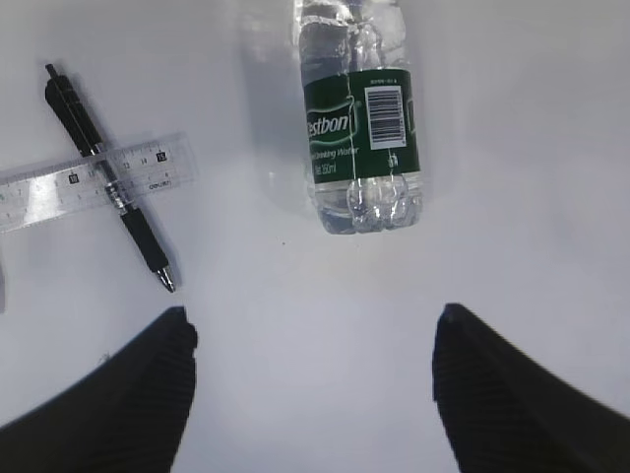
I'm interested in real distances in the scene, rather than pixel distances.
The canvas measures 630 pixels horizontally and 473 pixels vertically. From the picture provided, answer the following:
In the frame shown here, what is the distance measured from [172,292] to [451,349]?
22.3 cm

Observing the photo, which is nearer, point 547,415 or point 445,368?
point 547,415

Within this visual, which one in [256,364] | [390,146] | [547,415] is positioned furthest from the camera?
[256,364]

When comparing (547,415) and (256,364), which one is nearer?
(547,415)

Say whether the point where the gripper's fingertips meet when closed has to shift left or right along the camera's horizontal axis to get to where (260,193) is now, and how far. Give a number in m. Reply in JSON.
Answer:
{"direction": "left", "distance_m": 0.034}

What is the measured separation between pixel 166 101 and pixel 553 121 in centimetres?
24.4

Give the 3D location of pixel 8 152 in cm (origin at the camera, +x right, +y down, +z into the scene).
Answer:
(-17.8, -3.8, 28.1)

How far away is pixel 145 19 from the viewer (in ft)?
0.931

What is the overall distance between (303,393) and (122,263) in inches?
5.49

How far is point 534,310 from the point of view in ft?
1.064

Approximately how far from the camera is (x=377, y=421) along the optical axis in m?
0.318

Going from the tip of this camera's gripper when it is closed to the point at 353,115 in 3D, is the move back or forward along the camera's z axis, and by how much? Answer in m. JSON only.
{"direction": "forward", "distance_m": 0.123}

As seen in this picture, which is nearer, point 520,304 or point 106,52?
point 106,52

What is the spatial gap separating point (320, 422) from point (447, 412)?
8.84 inches

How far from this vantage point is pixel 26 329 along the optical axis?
0.289 meters

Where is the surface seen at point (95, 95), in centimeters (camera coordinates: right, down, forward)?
(-12.9, -7.1, 28.4)

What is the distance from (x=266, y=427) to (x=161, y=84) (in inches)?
8.75

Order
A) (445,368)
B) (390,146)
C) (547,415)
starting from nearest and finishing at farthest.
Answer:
(547,415), (445,368), (390,146)

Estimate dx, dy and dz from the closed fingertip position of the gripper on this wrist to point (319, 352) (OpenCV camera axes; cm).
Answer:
(0.3, 6.1, 18.9)

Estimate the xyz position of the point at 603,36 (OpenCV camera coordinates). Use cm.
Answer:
(18.5, -11.6, 31.3)

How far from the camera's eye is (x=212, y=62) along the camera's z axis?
0.290 metres

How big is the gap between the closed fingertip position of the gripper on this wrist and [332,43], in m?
0.170

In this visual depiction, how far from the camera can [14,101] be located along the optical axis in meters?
0.279

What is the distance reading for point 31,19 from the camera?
10.90 inches

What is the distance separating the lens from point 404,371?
31.8cm

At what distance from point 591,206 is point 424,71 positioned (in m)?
0.143

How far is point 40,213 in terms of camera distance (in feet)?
0.910
